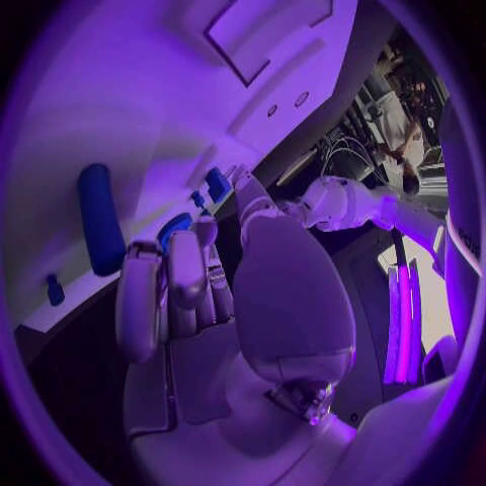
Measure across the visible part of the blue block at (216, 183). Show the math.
True size ≈ 2.1 cm
Edges: (209, 189), (226, 178)
Apparent size = √((226 − 209)² + (189 − 178)²) = 20 px
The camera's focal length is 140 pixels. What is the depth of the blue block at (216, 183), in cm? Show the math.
Distance from the camera = focal length × true size / apparent size = 140 × 2.1 / 20 = 14.7 cm
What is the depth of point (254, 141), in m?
0.157
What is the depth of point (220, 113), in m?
0.085
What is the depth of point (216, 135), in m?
0.104
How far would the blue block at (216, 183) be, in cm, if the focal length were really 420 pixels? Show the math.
Distance from the camera = focal length × true size / apparent size = 420 × 2.1 / 20 = 44.1 cm
